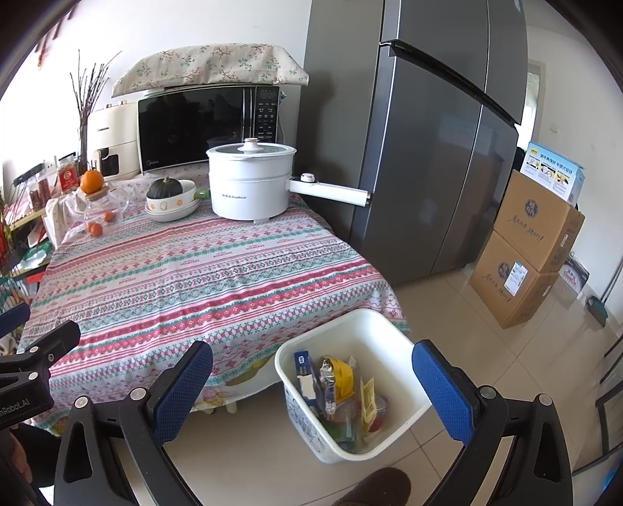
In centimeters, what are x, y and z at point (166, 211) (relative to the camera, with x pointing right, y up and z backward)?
(-38.3, 16.1, -52.6)

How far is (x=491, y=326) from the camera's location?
31.21 inches

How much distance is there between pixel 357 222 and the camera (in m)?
0.677

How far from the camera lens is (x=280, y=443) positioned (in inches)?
17.57

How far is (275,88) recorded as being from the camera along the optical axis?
0.574 m

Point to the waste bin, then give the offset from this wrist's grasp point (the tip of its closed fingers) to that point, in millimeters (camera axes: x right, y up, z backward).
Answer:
[393,350], offset (152, -110, -293)

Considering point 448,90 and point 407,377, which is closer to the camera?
point 407,377

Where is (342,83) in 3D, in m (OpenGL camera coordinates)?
(0.091, 0.582, -0.561)

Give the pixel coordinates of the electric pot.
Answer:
[250,183]

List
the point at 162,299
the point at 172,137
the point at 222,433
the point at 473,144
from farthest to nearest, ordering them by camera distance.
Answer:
the point at 473,144 > the point at 172,137 > the point at 222,433 > the point at 162,299

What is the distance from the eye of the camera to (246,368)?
36.2cm

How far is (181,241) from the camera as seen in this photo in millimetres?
497

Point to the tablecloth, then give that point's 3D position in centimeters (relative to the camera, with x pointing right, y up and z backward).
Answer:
(202, 273), at (-20.7, 0.1, -41.6)

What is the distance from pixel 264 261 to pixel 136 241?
353 mm

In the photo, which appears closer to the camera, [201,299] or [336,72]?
[201,299]

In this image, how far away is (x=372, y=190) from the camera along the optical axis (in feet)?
1.908

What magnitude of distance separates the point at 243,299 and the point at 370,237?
1.418 feet

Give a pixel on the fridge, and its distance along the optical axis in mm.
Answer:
[428, 136], 527 mm

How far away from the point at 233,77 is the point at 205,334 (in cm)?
68.2

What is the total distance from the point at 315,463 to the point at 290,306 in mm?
380

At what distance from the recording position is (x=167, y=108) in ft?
1.574
